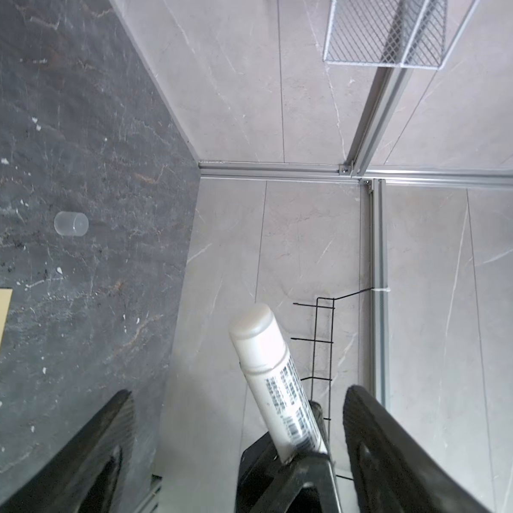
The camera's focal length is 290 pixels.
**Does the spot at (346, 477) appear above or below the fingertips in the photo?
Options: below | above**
below

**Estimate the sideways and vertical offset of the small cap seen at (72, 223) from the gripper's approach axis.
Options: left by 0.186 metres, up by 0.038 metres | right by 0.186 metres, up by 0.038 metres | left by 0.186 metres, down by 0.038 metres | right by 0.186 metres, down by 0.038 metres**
left by 0.186 metres, down by 0.038 metres

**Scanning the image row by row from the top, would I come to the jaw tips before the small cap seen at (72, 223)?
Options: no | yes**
no

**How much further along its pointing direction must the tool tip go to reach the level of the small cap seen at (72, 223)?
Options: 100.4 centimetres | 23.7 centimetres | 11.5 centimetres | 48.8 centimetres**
23.7 centimetres

